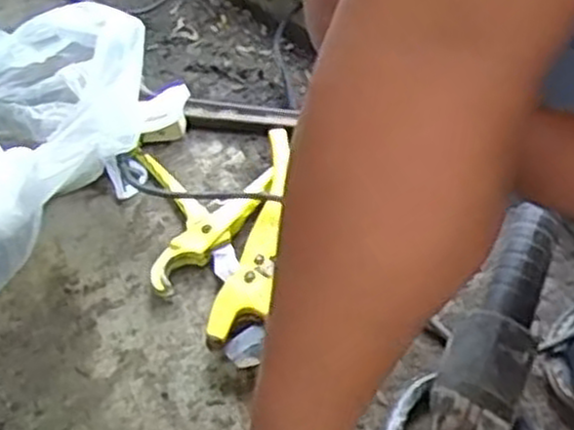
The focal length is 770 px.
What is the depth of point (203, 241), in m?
0.677
